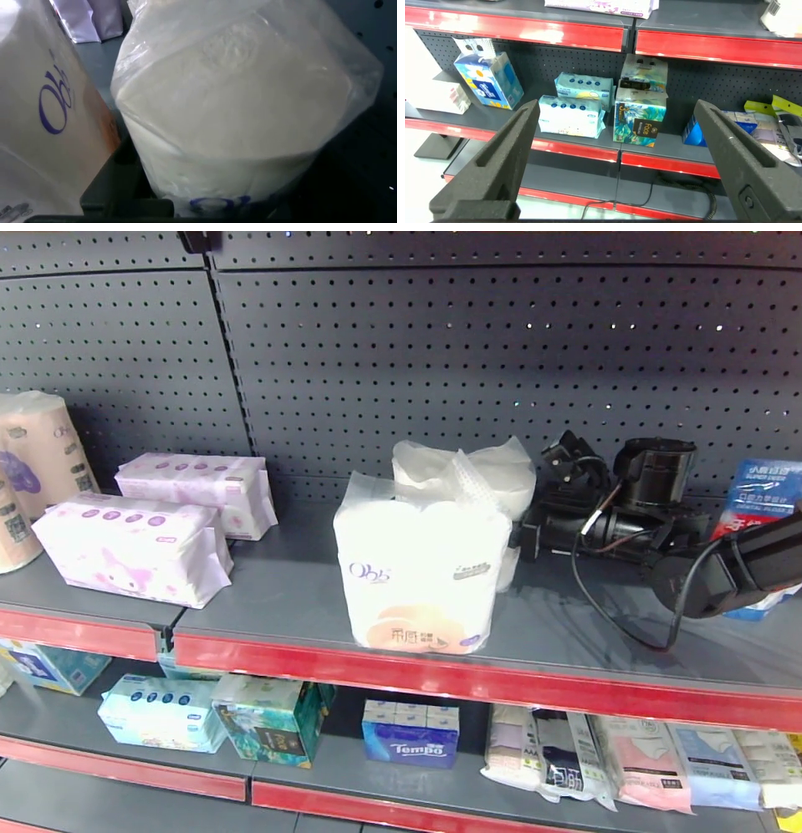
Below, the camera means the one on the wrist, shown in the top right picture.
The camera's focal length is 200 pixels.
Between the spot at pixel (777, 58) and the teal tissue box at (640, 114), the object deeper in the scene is the teal tissue box at (640, 114).
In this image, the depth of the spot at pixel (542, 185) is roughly 94.4 cm.
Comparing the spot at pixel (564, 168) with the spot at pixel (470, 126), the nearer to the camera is the spot at pixel (470, 126).
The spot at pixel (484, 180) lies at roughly 7.3 cm from the camera.
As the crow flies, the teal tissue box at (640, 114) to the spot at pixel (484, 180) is 49.3 cm.
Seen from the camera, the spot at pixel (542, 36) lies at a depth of 37.2 cm.
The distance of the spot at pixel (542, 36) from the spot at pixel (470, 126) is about 53.0 cm.
